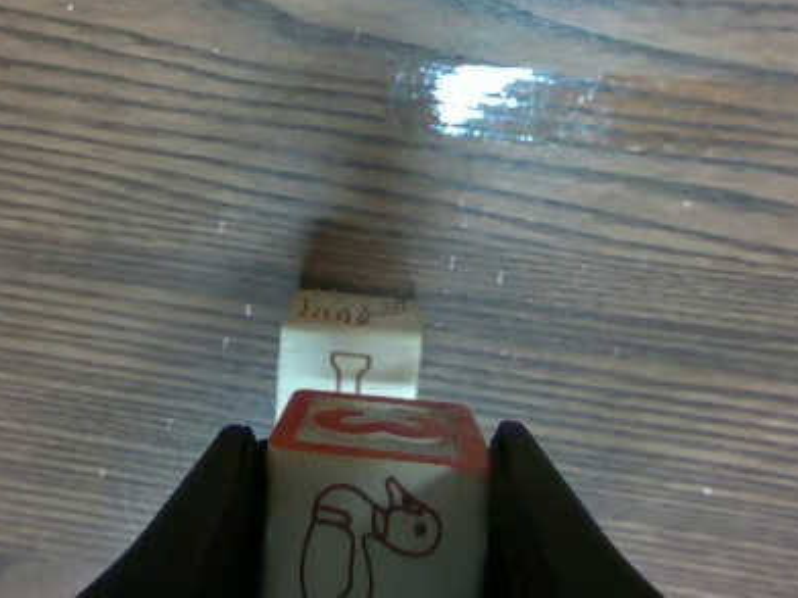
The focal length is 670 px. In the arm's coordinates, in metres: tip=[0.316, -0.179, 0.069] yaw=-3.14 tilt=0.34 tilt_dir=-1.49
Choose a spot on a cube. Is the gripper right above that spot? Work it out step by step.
Cube: pixel (378, 458)
Where the gripper would land: (348, 466)
Error right in the image: about 0.004 m
Error up in the image: about 0.007 m
Image right, in the arm's axes = (cos(yaw), sin(yaw)) = (cos(-3.14), sin(-3.14)) = (-1.000, -0.002)
Image up, in the arm's axes = (-sin(yaw), cos(yaw)) = (0.002, -1.000)
Move = error right * image right + error up * image up = 0.004 * (-1.000, -0.002) + 0.007 * (0.002, -1.000) = (-0.004, -0.007) m
Target = tip + move = (0.316, -0.179) + (-0.004, -0.007) = (0.312, -0.186) m
Length of the move = sqrt((-0.004)^2 + (-0.007)^2) = 0.008 m
Lined up (within 0.02 m)? 0.008 < 0.02, so yes
